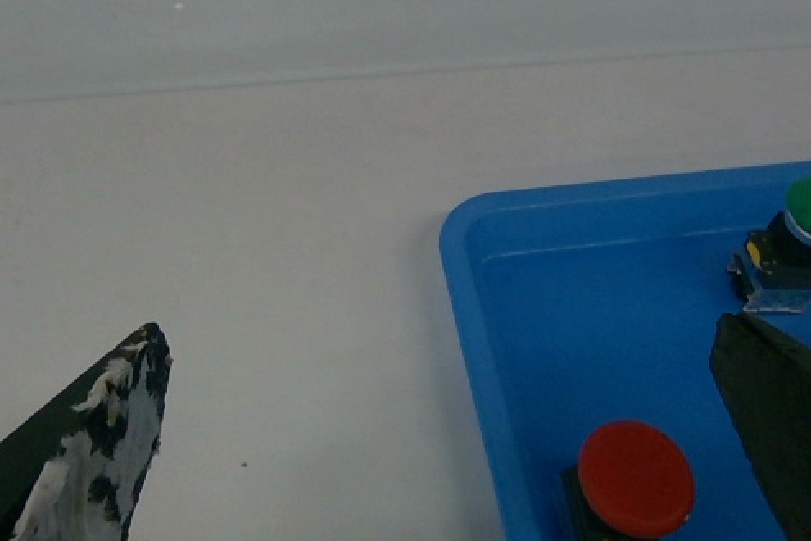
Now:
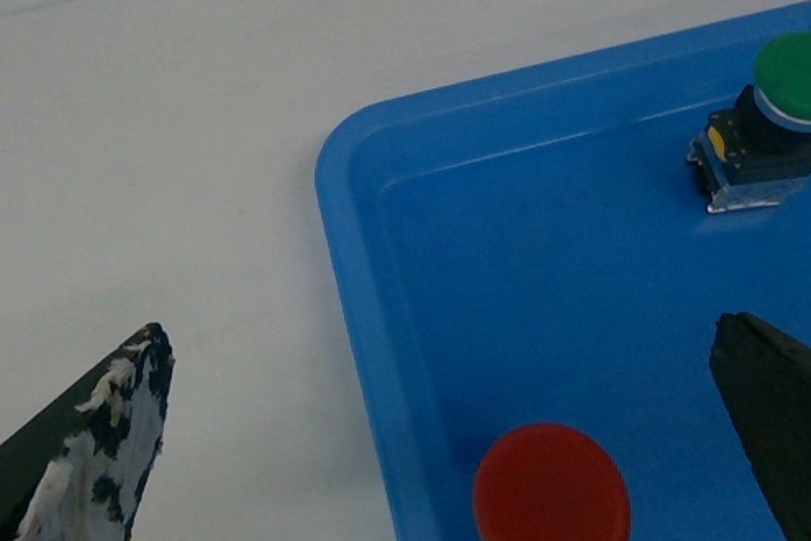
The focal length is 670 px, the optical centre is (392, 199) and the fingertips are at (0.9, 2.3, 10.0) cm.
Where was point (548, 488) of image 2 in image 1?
[636, 461]
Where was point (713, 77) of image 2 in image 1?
[749, 208]
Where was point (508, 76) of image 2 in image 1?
[592, 186]
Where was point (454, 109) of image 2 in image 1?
[550, 205]
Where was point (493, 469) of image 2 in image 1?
[594, 445]
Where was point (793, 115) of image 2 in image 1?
out of view
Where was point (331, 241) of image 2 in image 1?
[452, 291]
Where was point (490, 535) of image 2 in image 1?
[593, 491]
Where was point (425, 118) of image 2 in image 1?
[526, 209]
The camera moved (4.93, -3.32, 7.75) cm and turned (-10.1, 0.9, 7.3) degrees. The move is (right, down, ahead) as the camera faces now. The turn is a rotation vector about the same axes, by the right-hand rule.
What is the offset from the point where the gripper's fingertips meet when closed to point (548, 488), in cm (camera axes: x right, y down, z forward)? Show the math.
In image 1: (636, 461)
Lens distortion: small
Corrected for the turn = (636, 461) rotated by (10.1, -0.9, -7.3) degrees = (635, 302)
Disparity in y = 302 - 488 = -186 px
Pixels from centre = 302 - 199 = 103 px
Depth = (focal length · move down - pixels from centre · move ahead) / disparity = (670 · (-3.32) - 103 · 7.75) / (-186) = (-2224.4 - 798.25) / (-186) = -3022.65 / (-186) = 16.3 cm
Right of the camera = (x - centre x) · depth / focal length = (548 - 392) · 16.3 / 670 = 3.8 cm
Down from the camera = (y - centre y) · depth / focal length = (488 - 199) · 16.3 / 670 = 7.0 cm
Offset = (right, down, depth) - fingertips = (3.8, 7.0, 16.3) - (0.9, 2.3, 10.0) = (2.9, 4.7, 6.3) cm
Is that point where the fingertips would close? no
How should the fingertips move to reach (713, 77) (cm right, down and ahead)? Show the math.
In image 1: (749, 208)
Lens distortion: small
Corrected for the turn = (749, 208) rotated by (10.1, -0.9, -7.3) degrees = (733, 44)
Disparity in y = 44 - 77 = -33 px
Pixels from centre = 44 - 199 = -155 px
Depth = (focal length · move down - pixels from centre · move ahead) / disparity = (670 · (-3.32) - (-155) · 7.75) / (-33) = (-2224.4 - (-1201.25)) / (-33) = -1023.15 / (-33) = 31.0 cm
Right of the camera = (x - centre x) · depth / focal length = (713 - 392) · 31.0 / 670 = 14.9 cm
Down from the camera = (y - centre y) · depth / focal length = (77 - 199) · 31.0 / 670 = -5.6 cm
Offset = (right, down, depth) - fingertips = (14.9, -5.6, 31.0) - (0.9, 2.3, 10.0) = (14.0, -7.9, 21.0) cm
Is that point where the fingertips would close? no
